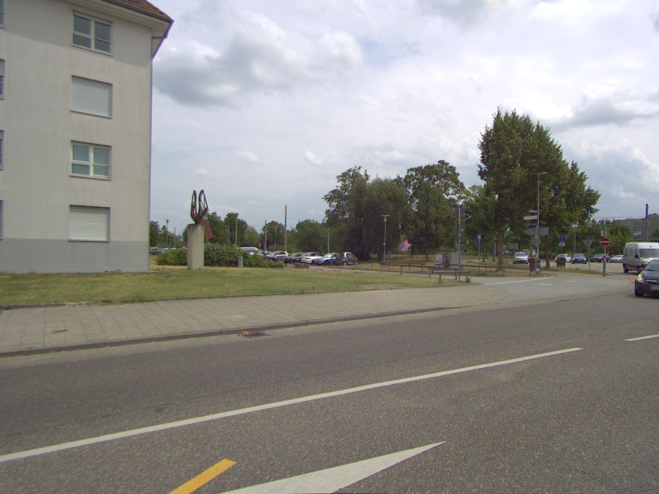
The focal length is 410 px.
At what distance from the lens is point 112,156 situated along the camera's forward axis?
18810mm

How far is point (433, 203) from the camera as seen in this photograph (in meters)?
48.9

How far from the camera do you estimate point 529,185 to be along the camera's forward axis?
29.3 meters

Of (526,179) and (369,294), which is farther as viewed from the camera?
(526,179)

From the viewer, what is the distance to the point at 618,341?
22.6ft

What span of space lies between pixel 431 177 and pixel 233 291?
1980 inches

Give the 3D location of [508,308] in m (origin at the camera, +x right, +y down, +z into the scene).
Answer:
(5.06, 1.67, 11.26)

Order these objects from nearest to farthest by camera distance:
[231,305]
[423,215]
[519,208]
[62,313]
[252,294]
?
[62,313], [231,305], [252,294], [519,208], [423,215]

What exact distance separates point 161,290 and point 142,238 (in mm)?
8424

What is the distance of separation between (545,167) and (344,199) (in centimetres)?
3537

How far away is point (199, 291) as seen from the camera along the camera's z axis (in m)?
12.4

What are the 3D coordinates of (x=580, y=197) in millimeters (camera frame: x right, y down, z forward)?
(23805, -4507, 37695)

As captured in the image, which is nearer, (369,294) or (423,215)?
(369,294)

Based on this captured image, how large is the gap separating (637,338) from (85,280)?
617 inches

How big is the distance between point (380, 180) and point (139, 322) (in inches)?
1793

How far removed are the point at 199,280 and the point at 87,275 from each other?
4451 mm

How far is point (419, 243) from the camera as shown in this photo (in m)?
48.6

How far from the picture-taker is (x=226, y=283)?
14576 mm

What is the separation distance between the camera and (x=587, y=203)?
3737 cm

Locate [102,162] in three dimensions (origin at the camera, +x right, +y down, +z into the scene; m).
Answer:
(-10.25, -3.65, 18.71)

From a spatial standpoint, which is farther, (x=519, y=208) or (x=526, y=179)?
(x=519, y=208)

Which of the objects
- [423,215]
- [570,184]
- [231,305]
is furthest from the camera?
[423,215]

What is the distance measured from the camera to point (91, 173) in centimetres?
1851
